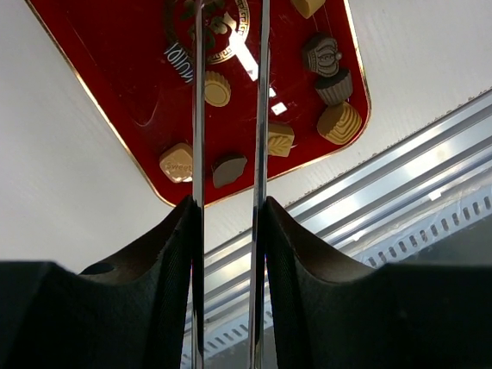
(1) Current distance from fingertips to the chocolate at (333, 89) (centimeters)? Roughly is fine. Return JSON.
Solution: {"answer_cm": 12}
(2) What is the distance that the fingertips are from the red tray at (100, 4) (centimeters)? Roughly is fine. Return JSON.
Solution: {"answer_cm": 15}
